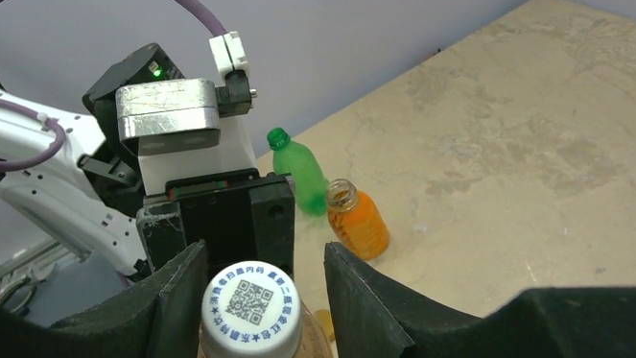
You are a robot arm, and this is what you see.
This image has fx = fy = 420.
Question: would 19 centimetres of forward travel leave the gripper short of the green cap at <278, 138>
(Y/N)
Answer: Y.

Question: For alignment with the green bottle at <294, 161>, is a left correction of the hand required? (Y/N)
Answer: N.

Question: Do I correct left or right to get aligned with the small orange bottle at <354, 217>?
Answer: In this image, the small orange bottle at <354, 217> sits on the gripper's right.

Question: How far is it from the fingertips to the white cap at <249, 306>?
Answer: From the end effector fingertips to the white cap at <249, 306> it is 2.9 centimetres.

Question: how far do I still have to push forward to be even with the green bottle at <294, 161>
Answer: Measured along the approach axis, the fingertips are short of the green bottle at <294, 161> by 33.8 centimetres.

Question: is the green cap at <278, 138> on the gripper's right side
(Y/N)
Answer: Y.

